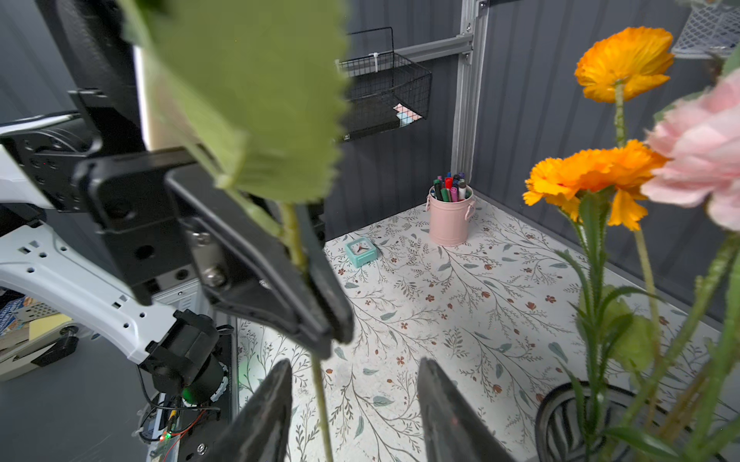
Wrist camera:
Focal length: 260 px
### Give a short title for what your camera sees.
Robot arm arranging flowers

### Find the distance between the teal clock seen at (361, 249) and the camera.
24.9 inches

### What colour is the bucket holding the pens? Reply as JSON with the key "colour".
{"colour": "pink"}

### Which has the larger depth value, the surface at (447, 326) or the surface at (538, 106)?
The surface at (538, 106)

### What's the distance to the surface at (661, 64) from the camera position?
8.3 inches

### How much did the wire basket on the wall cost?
I can't tell what the basket cost from this view.

